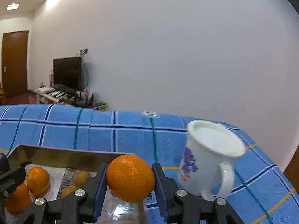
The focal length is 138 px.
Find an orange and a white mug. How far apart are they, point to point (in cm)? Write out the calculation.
Orange: pixel (130, 177), depth: about 9.3 cm
White mug: pixel (208, 160), depth: about 15.0 cm
Offset across the image: about 9.9 cm
Depth offset = 15.0 - 9.3 = 5.7 cm
Distance = sqrt(offset across the image^2 + depth offset^2) = sqrt(9.9^2 + 5.7^2) = 11.4 cm
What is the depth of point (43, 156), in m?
0.19
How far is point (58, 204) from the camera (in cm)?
6.8
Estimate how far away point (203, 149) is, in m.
0.15
